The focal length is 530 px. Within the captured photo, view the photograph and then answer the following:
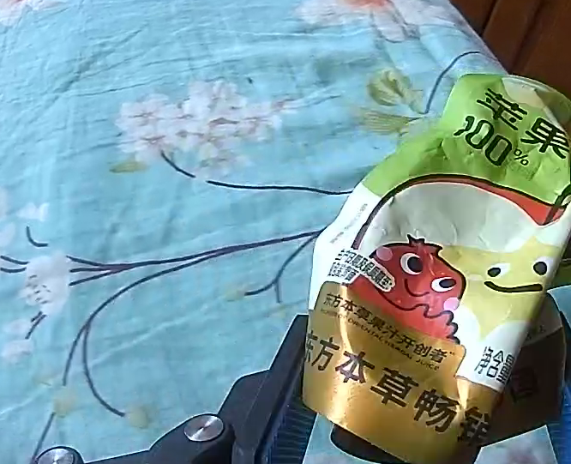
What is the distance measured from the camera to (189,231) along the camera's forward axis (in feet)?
0.650

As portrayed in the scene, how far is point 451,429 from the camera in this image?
8.1 centimetres

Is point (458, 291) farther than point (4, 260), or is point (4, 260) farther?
point (4, 260)

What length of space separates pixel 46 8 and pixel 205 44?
0.379ft

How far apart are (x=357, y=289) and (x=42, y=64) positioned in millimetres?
234

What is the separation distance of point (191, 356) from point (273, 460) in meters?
0.094

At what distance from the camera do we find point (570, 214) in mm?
96

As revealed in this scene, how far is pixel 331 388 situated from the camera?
88mm

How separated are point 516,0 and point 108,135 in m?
0.655

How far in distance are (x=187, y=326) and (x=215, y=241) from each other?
3.6 cm

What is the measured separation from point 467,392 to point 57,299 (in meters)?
0.145

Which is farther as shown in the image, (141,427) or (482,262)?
(141,427)

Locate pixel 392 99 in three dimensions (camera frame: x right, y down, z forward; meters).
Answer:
(0.051, -0.064, 0.251)

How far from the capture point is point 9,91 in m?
0.238

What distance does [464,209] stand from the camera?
0.327 ft

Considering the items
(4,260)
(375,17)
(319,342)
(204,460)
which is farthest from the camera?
(375,17)

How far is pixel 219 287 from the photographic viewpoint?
184 millimetres

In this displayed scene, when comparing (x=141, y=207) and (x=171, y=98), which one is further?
(x=171, y=98)

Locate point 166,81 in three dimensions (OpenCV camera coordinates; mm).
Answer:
(-60, -70, 249)

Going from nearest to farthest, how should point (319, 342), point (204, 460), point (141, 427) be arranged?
point (204, 460)
point (319, 342)
point (141, 427)

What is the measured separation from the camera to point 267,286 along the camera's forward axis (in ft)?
0.609

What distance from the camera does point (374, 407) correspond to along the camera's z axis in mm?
85

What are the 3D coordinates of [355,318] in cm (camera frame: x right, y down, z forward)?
(1.2, 1.5, 9.2)
